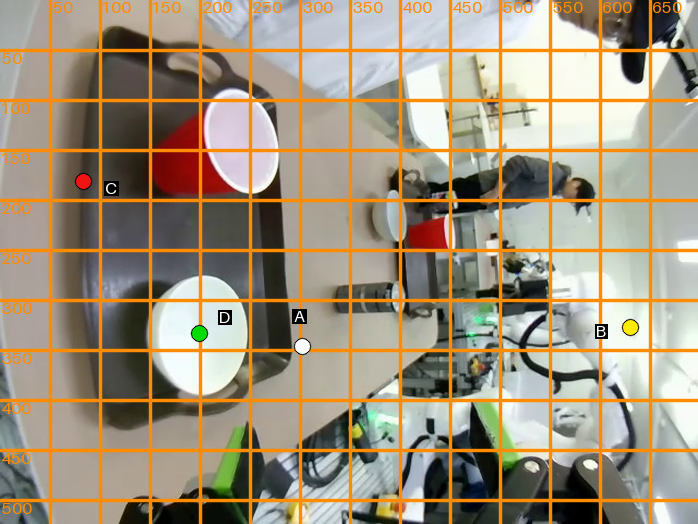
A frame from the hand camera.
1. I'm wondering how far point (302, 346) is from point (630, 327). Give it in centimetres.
495.3
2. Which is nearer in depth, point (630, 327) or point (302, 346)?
point (302, 346)
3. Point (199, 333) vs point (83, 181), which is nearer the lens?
point (83, 181)
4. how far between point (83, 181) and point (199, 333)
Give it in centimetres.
18.4
